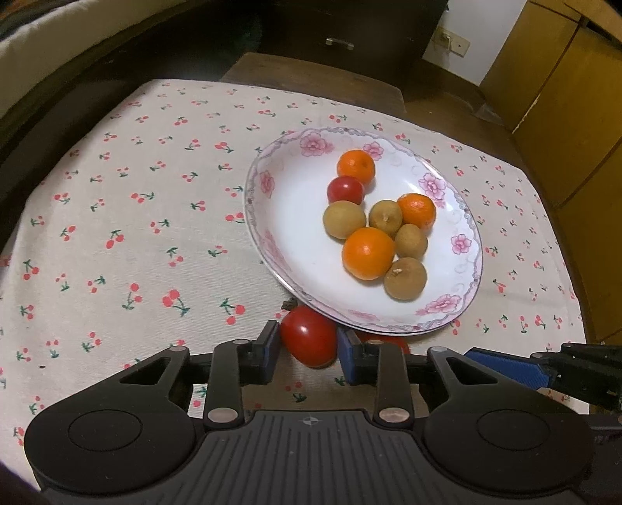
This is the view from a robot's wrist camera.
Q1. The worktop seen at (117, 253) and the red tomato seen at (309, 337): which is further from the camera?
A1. The worktop

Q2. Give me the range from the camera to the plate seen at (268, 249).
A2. 16.6 cm

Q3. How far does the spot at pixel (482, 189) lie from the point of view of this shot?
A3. 30.4 cm

